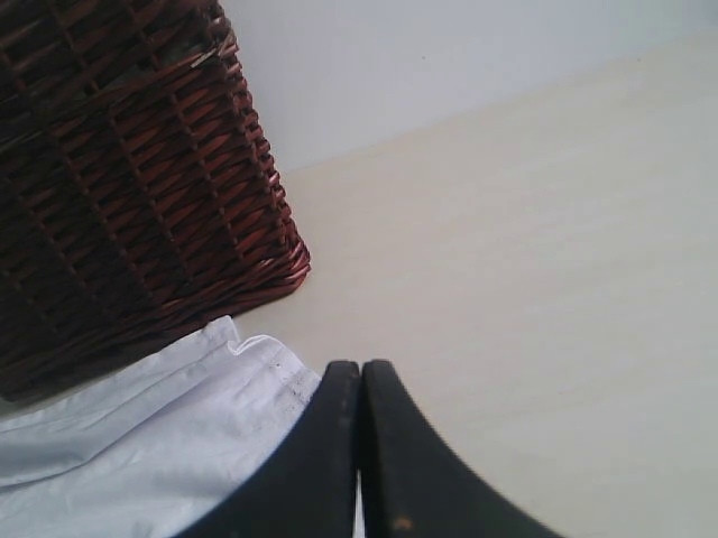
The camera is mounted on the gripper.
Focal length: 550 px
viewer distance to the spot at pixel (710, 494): 244 mm
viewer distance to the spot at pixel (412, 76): 621 mm
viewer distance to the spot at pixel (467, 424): 312 mm
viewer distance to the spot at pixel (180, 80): 362 mm
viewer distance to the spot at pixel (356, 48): 599 mm
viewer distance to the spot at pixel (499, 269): 407 mm
